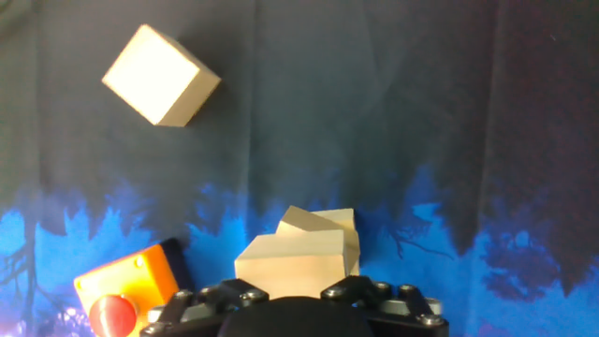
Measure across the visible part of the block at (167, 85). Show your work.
True size ≈ 8.1 cm
Opposite edges: (123, 49), (197, 110)
Size in the image = √((197 − 123)² + (110 − 49)²) = 96 px
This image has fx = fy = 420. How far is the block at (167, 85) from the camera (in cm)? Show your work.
Distance from the camera = focal length × true size / size in the image = 420 × 8.1 / 96 = 35.4 cm
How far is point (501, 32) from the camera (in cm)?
37.4
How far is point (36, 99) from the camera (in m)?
0.430
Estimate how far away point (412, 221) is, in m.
0.395
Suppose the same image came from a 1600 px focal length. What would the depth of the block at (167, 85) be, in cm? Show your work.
Distance from the camera = focal length × true size / size in the image = 1600 × 8.1 / 96 = 135.0 cm
